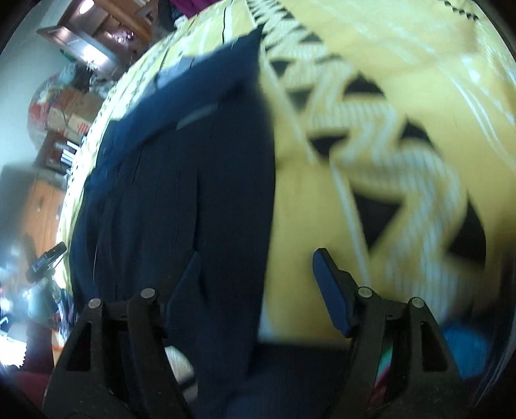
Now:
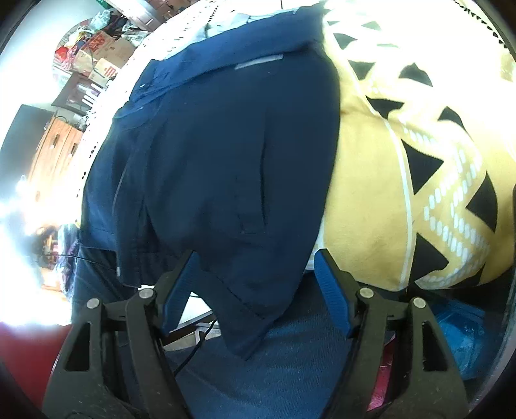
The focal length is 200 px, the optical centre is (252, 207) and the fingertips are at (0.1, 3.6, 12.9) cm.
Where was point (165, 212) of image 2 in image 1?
[133, 285]
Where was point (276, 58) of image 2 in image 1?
[211, 107]
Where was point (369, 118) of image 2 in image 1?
[310, 161]
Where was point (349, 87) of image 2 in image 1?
[287, 126]
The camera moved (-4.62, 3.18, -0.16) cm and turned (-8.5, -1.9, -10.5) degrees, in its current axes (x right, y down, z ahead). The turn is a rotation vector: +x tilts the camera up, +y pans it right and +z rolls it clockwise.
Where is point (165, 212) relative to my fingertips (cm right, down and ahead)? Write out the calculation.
In image 1: (133, 285)
Lens distortion: too large to triangulate
Estimated depth: about 19.7 cm
Right of the camera: about -9.2 cm
Down from the camera: about 0.5 cm
Offset = (right, down, depth) - fingertips = (-9.2, 0.5, 19.7) - (0.1, 3.6, 12.9) = (-9.3, -3.1, 6.8) cm
Between the fingers? no
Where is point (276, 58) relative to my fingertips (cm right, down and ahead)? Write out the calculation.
In image 1: (211, 107)
Lens distortion: too large to triangulate
Estimated depth: about 19.1 cm
Right of the camera: about 2.9 cm
Down from the camera: about -18.0 cm
Offset = (right, down, depth) - fingertips = (2.9, -18.0, 19.1) - (0.1, 3.6, 12.9) = (2.8, -21.6, 6.2) cm
Between the fingers? no
